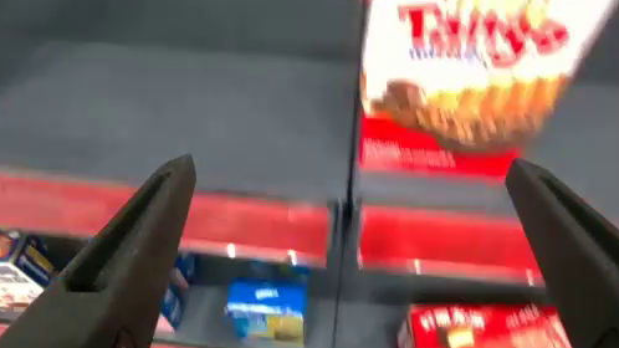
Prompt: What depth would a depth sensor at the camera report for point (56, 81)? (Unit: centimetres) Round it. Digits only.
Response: 32

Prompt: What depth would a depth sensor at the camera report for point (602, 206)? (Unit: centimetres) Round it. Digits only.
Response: 23

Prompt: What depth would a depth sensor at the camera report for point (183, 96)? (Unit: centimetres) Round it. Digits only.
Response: 31

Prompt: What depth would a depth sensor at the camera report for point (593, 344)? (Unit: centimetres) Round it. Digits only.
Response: 8

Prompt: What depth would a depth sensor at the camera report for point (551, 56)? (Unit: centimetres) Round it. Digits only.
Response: 17

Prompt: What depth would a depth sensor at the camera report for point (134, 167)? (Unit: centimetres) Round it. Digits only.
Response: 27

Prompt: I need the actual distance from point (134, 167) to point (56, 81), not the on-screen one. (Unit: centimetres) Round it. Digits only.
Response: 12

